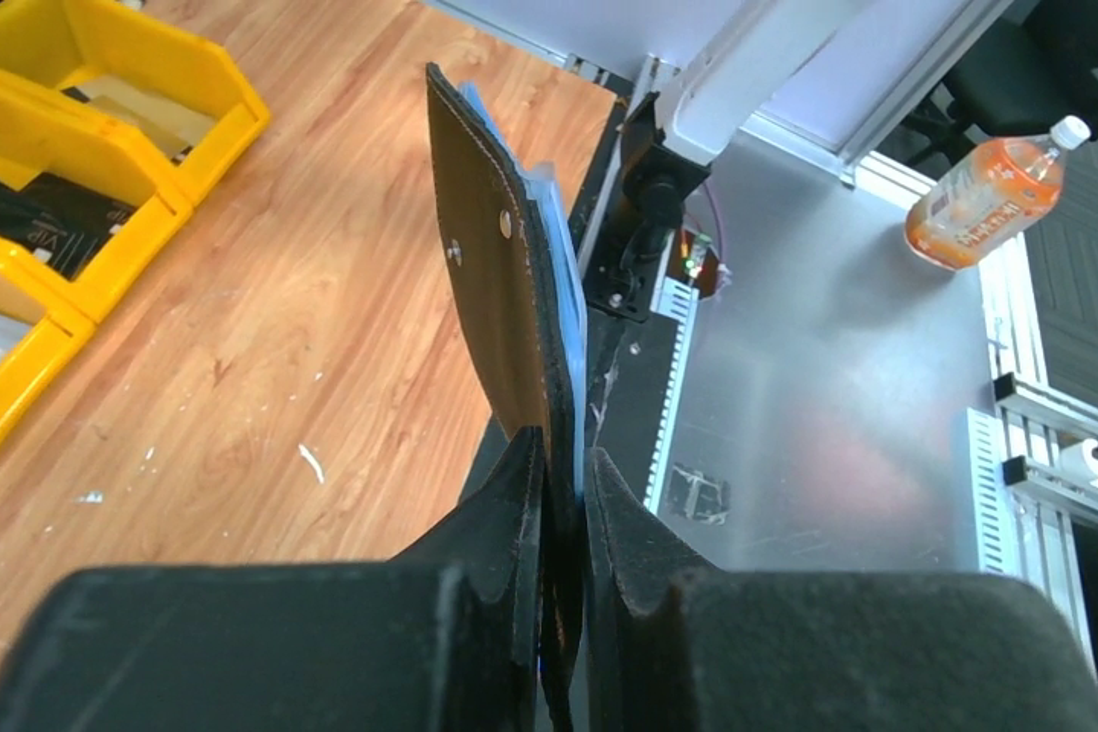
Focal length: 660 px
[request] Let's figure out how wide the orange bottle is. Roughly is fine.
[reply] Side to side, the width of the orange bottle is about 11 centimeters.
